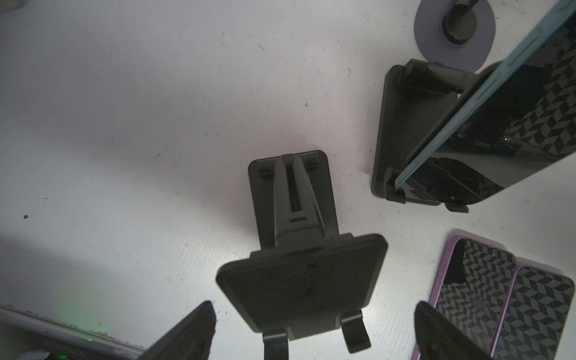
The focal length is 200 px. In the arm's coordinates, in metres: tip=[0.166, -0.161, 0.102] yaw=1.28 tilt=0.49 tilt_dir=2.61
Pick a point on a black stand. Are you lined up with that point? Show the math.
Black stand: pixel (301, 289)
Going straight down, the gripper lands at: (307, 305)
Offset right in the picture ≈ -0.004 m
Offset up in the picture ≈ 0.011 m
Picture right, in the arm's axes = (cos(yaw), sin(yaw)) = (cos(1.28), sin(1.28)) = (0.287, 0.958)
Picture up, in the arm's axes = (-sin(yaw), cos(yaw)) = (-0.958, 0.287)
Move = offset right * picture right + offset up * picture up = -0.004 * (0.287, 0.958) + 0.011 * (-0.958, 0.287) = (-0.012, -0.001) m
Target = tip + move = (0.166, -0.161) + (-0.012, -0.001) = (0.154, -0.162) m
Distance to move = sqrt((-0.012)^2 + (-0.001)^2) = 0.012 m
Lined up (within 0.02 m)? 0.012 < 0.02, so yes
